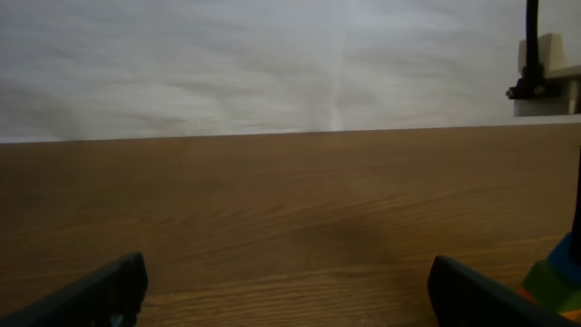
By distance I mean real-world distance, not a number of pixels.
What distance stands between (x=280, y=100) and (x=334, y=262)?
0.391 metres

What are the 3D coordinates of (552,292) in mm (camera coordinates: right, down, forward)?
(195, 93, 212)

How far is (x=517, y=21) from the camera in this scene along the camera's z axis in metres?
0.649

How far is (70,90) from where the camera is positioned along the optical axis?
1.757 feet

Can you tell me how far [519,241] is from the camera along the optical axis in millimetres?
385

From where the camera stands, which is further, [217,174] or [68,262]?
[217,174]

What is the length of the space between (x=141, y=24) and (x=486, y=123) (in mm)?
840

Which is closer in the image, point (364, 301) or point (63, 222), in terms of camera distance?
point (364, 301)

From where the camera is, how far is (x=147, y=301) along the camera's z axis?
0.931 feet

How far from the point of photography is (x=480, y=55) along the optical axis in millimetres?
672

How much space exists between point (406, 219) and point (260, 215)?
20.6 centimetres

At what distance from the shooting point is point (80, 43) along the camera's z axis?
0.503m

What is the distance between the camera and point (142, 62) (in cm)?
53.9

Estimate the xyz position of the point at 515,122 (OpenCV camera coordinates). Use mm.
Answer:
(630, -115, 794)

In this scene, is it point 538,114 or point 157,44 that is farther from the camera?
point 157,44

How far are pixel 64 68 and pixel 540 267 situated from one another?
27.54 inches

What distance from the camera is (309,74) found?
614 mm

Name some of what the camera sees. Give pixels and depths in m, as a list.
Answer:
- pale wall (273, 64): 0.591 m
